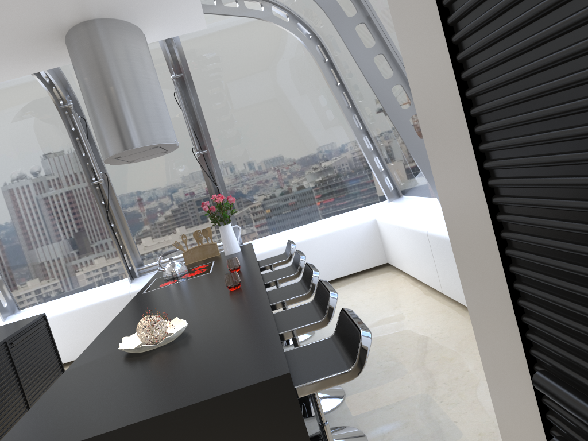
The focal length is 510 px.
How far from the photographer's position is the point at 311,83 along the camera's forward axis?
6062 mm

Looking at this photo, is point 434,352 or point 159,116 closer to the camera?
point 434,352

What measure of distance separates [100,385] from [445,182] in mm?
1624

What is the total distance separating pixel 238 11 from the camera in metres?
4.89

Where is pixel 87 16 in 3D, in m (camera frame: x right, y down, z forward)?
(-1.45, -1.44, 3.59)

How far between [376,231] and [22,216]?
13.8 ft

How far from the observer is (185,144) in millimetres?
6028

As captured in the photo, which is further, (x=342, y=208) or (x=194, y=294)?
(x=342, y=208)

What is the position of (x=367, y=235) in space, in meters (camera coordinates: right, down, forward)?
(0.89, 0.18, 6.22)

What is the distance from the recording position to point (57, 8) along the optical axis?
3.34 metres

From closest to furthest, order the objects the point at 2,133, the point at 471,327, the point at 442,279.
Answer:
the point at 471,327 → the point at 442,279 → the point at 2,133

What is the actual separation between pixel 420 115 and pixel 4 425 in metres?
3.67

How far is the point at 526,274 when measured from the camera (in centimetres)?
83

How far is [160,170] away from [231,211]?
1610mm

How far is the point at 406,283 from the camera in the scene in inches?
209

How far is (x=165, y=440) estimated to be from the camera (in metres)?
1.57

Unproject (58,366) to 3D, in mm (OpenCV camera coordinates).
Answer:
(-2116, 1306, 4570)

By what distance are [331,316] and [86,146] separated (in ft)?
13.7

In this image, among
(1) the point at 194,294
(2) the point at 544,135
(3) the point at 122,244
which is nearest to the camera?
(2) the point at 544,135

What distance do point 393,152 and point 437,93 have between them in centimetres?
503

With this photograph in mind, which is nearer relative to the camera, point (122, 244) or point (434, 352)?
point (434, 352)

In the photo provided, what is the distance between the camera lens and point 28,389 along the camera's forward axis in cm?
395

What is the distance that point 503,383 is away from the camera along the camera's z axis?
1.09 metres
